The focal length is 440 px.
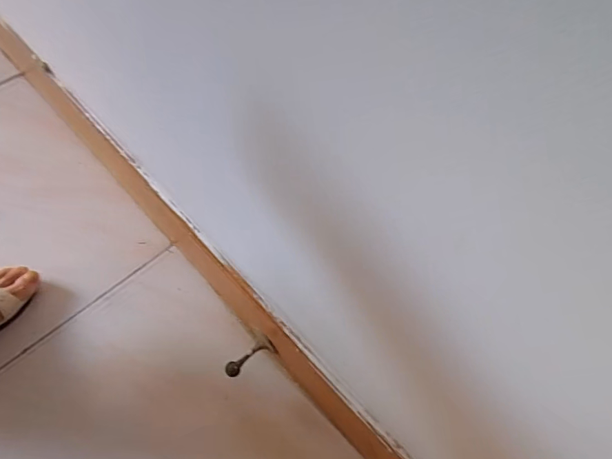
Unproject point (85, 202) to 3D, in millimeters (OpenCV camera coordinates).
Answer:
(-369, -46, 731)

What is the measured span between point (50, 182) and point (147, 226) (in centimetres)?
19.3

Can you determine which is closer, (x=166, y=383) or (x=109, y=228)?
(x=166, y=383)

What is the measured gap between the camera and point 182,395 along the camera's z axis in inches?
23.58

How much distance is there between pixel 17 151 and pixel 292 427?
66.0 centimetres

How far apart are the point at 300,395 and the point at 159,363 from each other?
0.20 metres

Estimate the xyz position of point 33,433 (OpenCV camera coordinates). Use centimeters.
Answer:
(-35.9, 26.9, 57.5)

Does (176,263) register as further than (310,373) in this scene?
Yes

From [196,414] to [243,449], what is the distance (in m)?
0.08

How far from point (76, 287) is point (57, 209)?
0.506 feet

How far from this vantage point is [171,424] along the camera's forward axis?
585mm

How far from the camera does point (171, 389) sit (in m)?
0.60

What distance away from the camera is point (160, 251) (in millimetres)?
686

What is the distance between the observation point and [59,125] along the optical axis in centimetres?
81.2

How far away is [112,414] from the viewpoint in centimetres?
58.5

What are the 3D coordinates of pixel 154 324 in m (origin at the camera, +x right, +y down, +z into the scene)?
(-0.221, 0.140, 0.638)

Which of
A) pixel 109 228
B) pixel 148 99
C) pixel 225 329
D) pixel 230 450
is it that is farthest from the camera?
pixel 109 228

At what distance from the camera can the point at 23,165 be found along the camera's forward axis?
2.481 ft

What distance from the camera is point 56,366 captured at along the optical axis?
2.002 ft

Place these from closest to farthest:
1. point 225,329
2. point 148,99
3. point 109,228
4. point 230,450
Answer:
point 148,99
point 230,450
point 225,329
point 109,228

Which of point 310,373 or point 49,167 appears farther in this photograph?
point 49,167

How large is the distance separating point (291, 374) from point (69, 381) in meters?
0.31

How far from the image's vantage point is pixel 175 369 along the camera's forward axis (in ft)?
2.00
